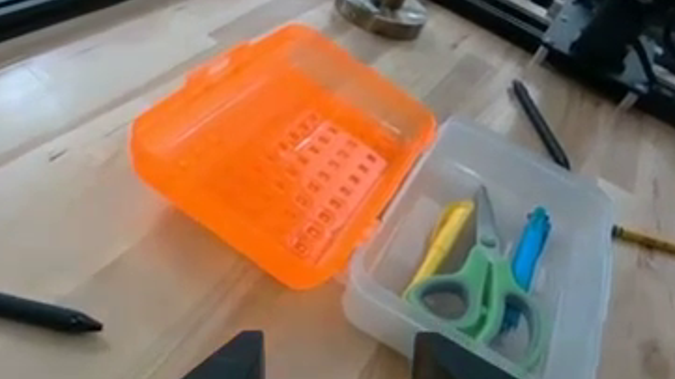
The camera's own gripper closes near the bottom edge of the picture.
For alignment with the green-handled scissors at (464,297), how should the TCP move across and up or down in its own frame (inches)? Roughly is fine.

The gripper should go 3in right and 3in down.

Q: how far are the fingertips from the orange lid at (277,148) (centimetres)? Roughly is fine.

That's about 31cm.

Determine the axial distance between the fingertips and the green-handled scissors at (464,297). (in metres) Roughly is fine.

Around 0.21m forward.

